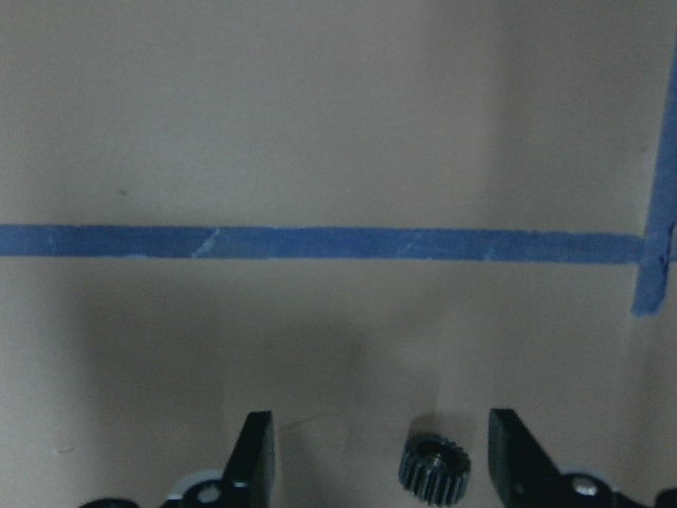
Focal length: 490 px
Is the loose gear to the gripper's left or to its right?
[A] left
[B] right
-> B
